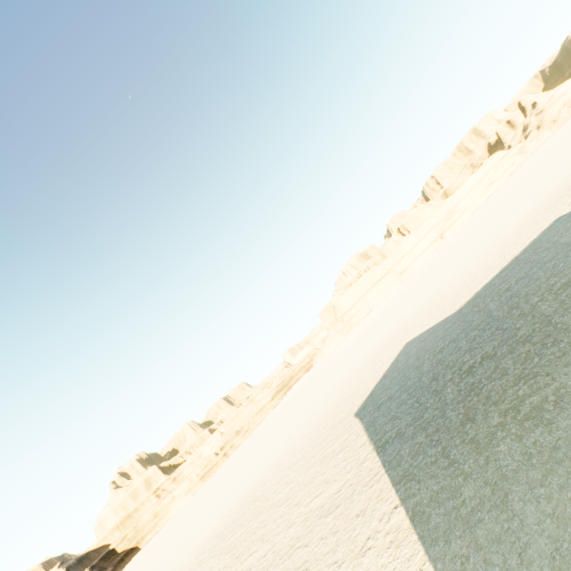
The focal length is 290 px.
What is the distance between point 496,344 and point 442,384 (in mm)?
2110

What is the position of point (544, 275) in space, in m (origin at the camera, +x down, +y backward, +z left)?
(-0.37, -10.25, -9.31)

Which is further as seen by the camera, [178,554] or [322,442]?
[178,554]

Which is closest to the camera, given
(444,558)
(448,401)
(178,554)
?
(444,558)

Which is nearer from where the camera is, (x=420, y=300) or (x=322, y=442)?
(x=322, y=442)

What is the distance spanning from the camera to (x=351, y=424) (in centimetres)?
1443

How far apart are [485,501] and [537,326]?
5.35 metres

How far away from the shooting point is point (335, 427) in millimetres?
16312

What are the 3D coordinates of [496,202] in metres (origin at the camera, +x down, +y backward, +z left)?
(-14.82, -50.72, -37.48)

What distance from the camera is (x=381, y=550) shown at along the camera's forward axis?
19.3 ft

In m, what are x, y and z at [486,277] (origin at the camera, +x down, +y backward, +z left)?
(-0.48, -16.23, -11.44)

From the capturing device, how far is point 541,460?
15.3 ft

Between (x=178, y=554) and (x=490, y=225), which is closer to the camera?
(x=178, y=554)

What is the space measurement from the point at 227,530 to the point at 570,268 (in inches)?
834

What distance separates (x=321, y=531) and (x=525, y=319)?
29.0ft

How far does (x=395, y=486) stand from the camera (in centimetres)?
725

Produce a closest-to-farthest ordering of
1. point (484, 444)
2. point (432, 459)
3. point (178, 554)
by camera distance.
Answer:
1. point (484, 444)
2. point (432, 459)
3. point (178, 554)

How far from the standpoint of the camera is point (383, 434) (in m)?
10.4

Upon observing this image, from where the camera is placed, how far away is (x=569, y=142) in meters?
35.5

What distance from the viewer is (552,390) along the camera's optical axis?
18.6 ft

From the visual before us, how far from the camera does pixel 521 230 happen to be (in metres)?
18.5

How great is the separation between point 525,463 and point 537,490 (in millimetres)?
583

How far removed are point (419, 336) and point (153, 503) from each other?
89.9 meters
